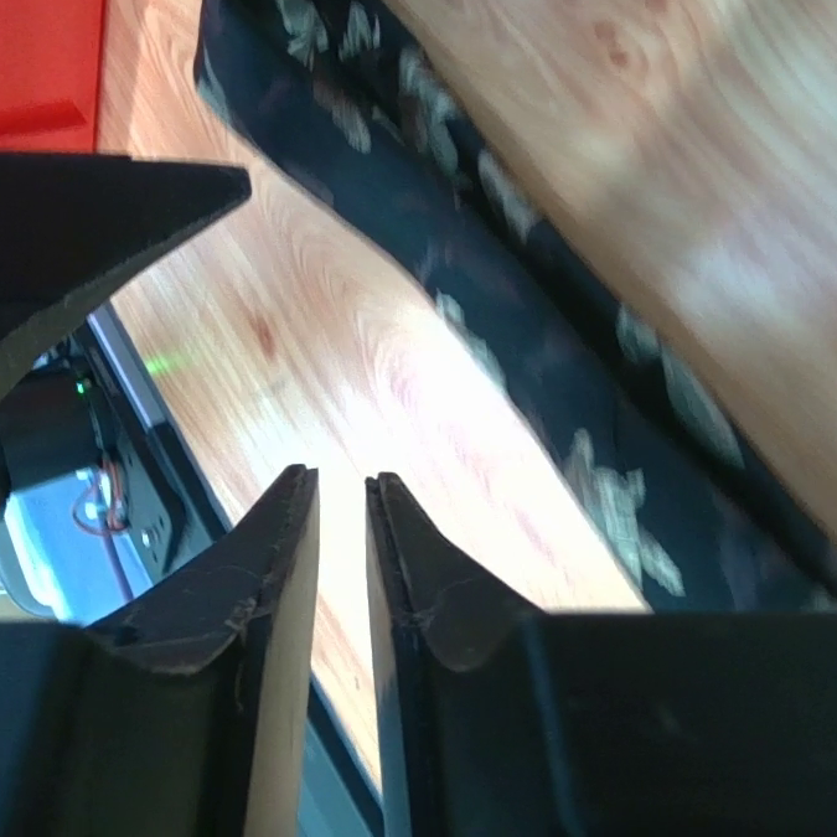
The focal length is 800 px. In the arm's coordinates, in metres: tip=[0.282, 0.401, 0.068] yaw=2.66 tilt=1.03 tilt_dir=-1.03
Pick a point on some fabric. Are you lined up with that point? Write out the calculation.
Fabric: pixel (320, 84)
Where the gripper would land, going straight down: (536, 407)
Gap right in the picture ≈ -0.043 m
Gap up in the picture ≈ 0.067 m
Picture right, in the arm's axes = (cos(yaw), sin(yaw)) = (cos(2.66), sin(2.66)) = (-0.886, 0.463)
Picture up, in the arm's axes = (-sin(yaw), cos(yaw)) = (-0.463, -0.886)
Move = gap right × picture right + gap up × picture up = -0.043 × (-0.886, 0.463) + 0.067 × (-0.463, -0.886) = (0.007, -0.079) m
Target = tip + move = (0.282, 0.401) + (0.007, -0.079) = (0.289, 0.322) m
Length of the move = √(0.007² + (-0.079)²) = 0.079 m
Lined up (within 0.02 m)? 0.079 ≥ 0.02, so no
